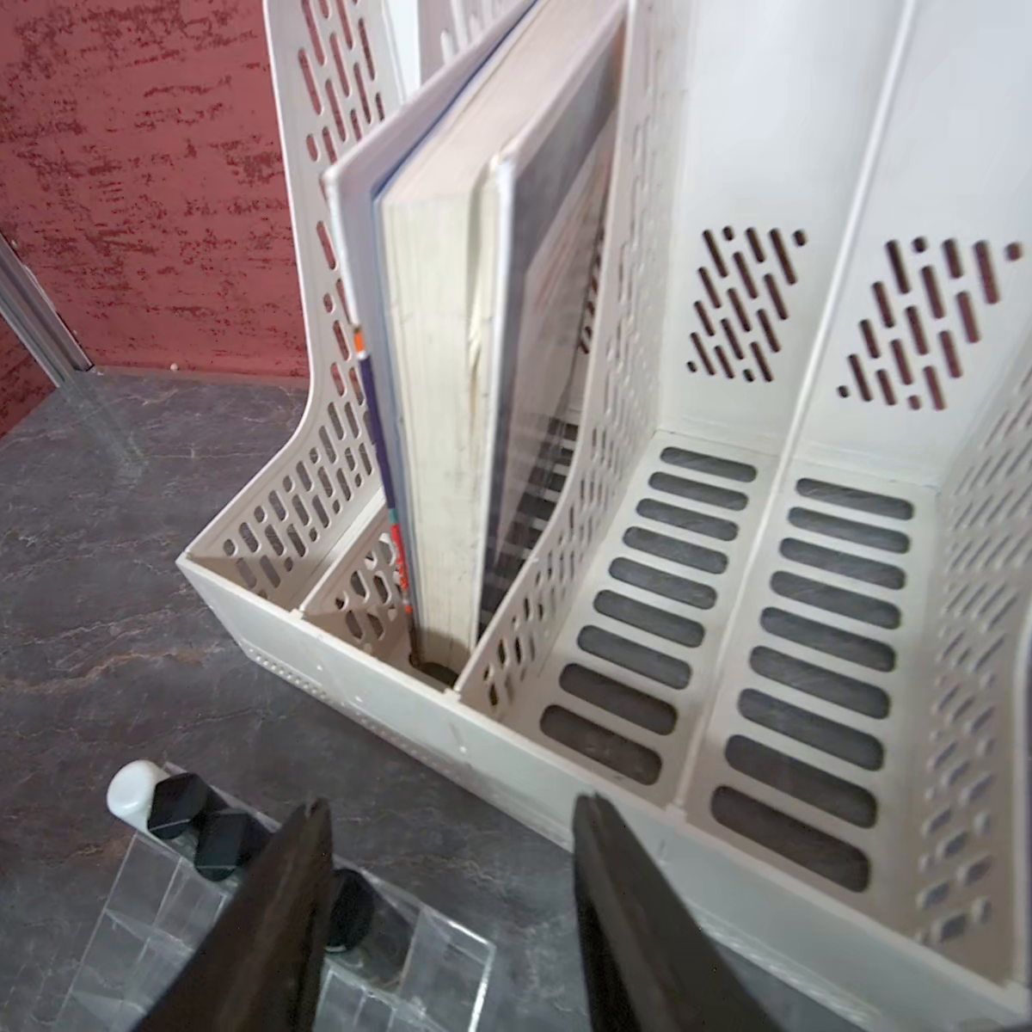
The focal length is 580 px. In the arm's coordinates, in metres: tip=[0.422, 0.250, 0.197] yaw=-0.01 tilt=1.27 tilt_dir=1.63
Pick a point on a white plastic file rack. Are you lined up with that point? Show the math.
White plastic file rack: pixel (944, 205)
Spot straight below the gripper: (549, 1009)
Offset right in the picture ≈ 0.208 m
Offset up in the picture ≈ 0.225 m
Picture right, in the arm's axes = (cos(yaw), sin(yaw)) = (cos(-0.01), sin(-0.01)) = (1.000, -0.010)
Picture up, in the arm's axes = (-sin(yaw), cos(yaw)) = (0.010, 1.000)
Move = offset right × picture right + offset up × picture up = 0.208 × (1.000, -0.010) + 0.225 × (0.010, 1.000) = (0.210, 0.223) m
Goal = tip + move = (0.422, 0.250) + (0.210, 0.223) = (0.632, 0.473) m
Distance to move = √(0.210² + 0.223²) = 0.306 m
Lined up (within 0.02 m)? 0.306 ≥ 0.02, so no
